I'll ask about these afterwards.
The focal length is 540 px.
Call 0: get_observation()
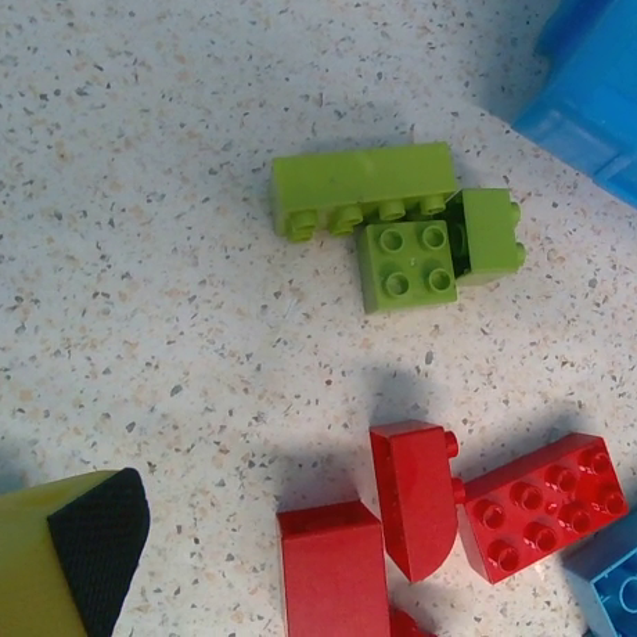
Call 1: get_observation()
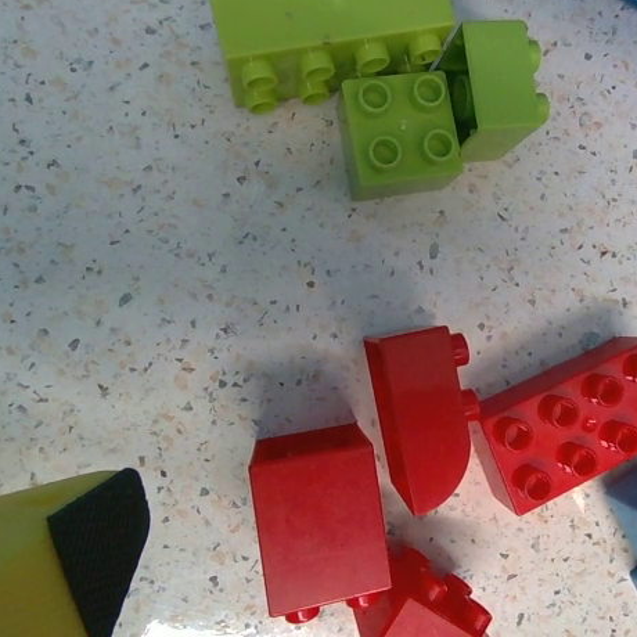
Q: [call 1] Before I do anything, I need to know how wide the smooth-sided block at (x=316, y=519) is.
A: roughly 1.2 inches
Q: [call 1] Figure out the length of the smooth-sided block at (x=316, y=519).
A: roughly 1.8 inches
